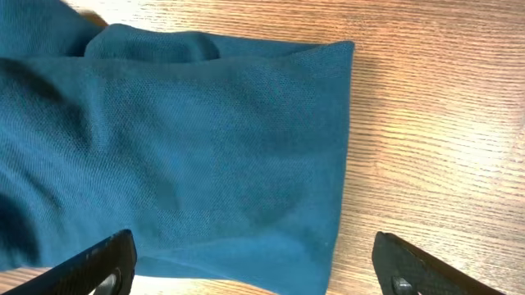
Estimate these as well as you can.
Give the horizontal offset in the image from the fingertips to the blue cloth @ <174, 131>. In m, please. left by 0.050 metres
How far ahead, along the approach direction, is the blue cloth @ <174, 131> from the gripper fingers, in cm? 7.1 centimetres
